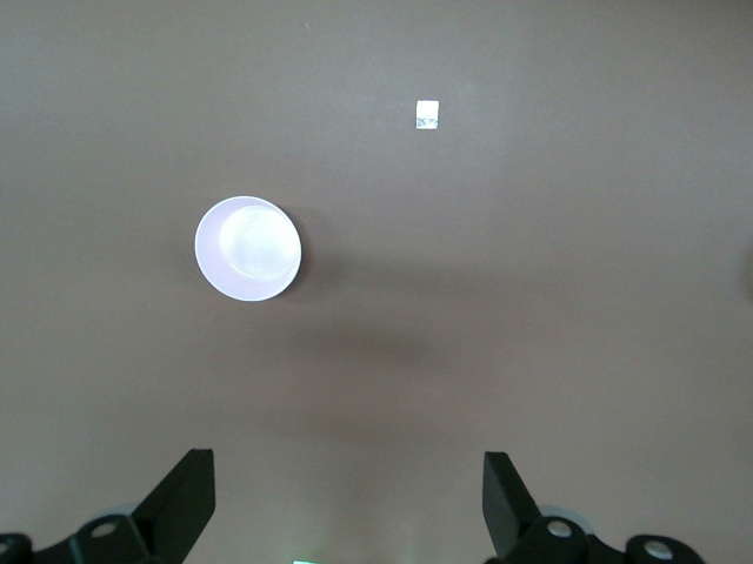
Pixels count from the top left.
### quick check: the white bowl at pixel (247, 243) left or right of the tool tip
Left for the white bowl at pixel (247, 243).

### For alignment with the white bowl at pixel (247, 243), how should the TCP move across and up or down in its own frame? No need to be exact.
It's 15 cm to the left and 8 cm up in the gripper's frame.

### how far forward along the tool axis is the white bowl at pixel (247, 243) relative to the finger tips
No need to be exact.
40 cm more.

